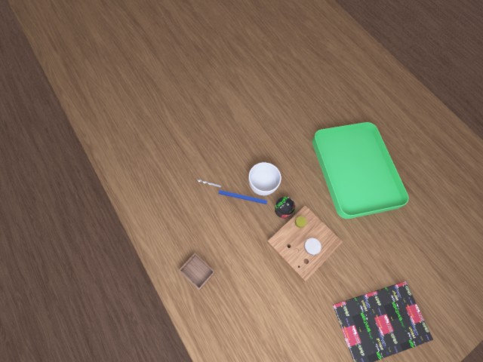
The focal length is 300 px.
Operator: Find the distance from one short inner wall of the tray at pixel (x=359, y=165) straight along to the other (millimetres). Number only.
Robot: 267
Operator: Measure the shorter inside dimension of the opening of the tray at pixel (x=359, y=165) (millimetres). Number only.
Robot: 195
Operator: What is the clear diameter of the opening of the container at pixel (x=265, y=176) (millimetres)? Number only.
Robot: 82
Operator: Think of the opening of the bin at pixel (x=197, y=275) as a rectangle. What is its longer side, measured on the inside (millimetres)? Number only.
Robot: 61
